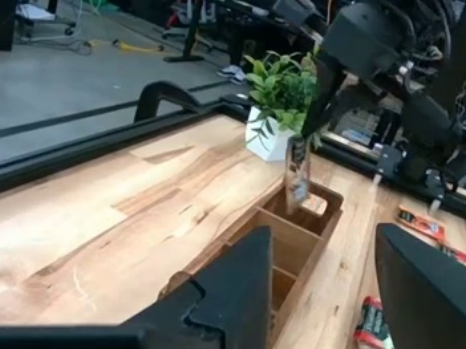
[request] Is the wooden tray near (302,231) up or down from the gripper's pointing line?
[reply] down
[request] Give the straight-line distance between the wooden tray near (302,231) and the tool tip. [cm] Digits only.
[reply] 29.1
